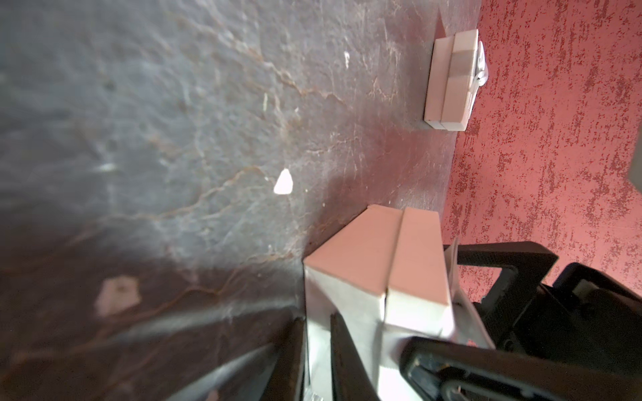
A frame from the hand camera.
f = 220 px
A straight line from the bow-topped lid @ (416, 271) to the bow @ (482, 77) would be 9.4 in long.
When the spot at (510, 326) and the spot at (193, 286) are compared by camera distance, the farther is the spot at (510, 326).
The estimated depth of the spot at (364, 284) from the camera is 3.2 in.
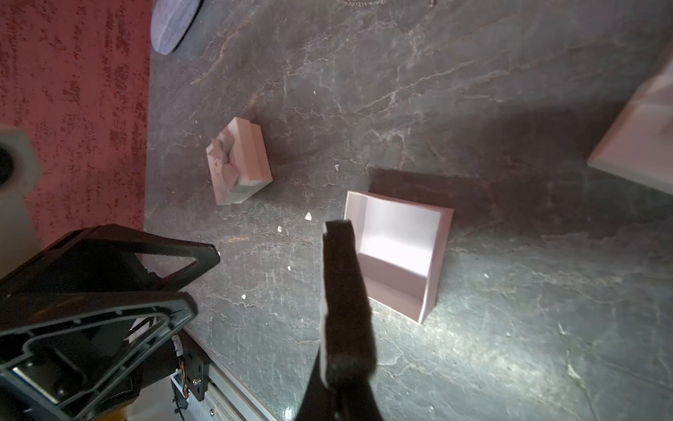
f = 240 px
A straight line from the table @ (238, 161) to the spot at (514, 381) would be 11.5 in long.
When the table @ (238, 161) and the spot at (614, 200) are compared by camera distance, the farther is the table @ (238, 161).
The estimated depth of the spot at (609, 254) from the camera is 5.2 in.
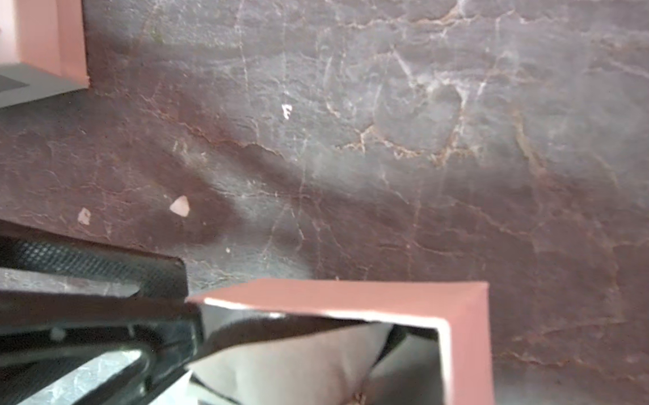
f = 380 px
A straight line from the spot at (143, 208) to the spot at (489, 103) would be 5.8 in long.
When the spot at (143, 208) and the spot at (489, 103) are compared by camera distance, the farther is the spot at (143, 208).
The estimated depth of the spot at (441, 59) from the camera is 5.7 in.
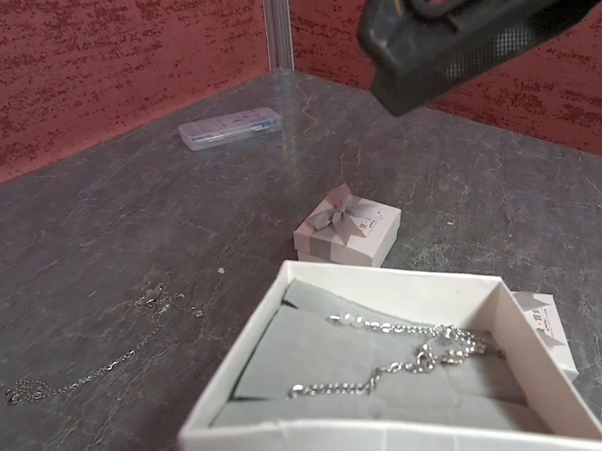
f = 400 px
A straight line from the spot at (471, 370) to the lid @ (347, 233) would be 9.6 in long.
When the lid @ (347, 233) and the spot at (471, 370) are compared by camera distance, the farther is the lid @ (347, 233).
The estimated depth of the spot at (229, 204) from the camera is 18.0 in.
